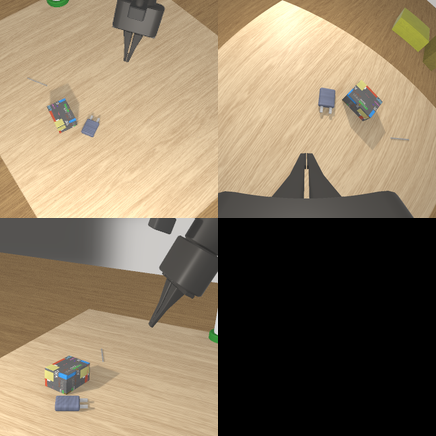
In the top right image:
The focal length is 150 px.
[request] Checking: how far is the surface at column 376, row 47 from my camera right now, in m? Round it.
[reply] 1.39 m.
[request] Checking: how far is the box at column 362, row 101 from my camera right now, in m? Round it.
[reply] 0.34 m.
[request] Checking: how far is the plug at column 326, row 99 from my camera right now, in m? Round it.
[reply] 0.35 m.
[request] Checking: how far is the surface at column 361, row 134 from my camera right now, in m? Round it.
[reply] 0.36 m.
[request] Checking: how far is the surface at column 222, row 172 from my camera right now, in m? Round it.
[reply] 0.26 m.
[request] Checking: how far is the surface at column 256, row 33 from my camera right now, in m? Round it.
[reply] 0.37 m.
